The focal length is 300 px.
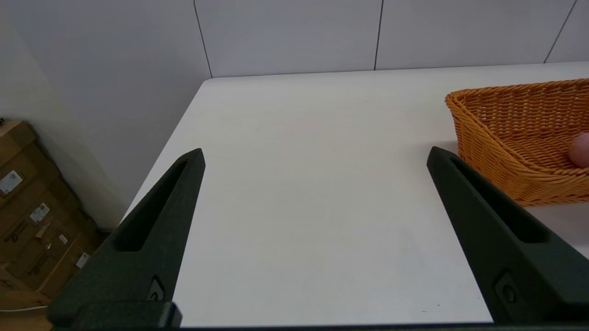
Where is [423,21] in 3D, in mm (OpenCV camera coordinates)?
(274, -326, 649)

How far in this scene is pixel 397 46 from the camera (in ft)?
2.25

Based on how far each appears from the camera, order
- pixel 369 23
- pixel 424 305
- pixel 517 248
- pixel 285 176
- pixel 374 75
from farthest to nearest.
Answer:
pixel 374 75 → pixel 369 23 → pixel 285 176 → pixel 424 305 → pixel 517 248

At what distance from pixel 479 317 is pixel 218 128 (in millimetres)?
473

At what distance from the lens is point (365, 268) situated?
32.0 centimetres

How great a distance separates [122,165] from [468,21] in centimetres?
106.4

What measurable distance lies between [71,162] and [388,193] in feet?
3.50

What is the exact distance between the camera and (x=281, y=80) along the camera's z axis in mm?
700

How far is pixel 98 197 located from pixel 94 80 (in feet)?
1.71

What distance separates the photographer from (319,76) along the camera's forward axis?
2.325 feet

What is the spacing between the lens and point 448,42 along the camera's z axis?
67.7 centimetres

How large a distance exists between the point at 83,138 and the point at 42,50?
0.893ft

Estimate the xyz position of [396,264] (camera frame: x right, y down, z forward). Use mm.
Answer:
(106, 104, 321)

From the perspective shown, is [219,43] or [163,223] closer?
[163,223]

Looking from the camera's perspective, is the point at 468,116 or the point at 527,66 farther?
the point at 527,66

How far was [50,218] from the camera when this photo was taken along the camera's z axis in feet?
3.32

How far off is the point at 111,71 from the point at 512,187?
880mm

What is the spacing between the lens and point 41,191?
0.97 meters

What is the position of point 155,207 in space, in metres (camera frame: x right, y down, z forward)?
(-0.044, 0.012, 0.091)

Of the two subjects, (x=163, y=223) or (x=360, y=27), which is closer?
(x=163, y=223)

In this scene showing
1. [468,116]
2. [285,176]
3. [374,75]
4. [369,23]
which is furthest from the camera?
[374,75]

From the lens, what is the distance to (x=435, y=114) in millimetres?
555

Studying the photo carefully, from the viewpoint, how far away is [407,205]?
385mm
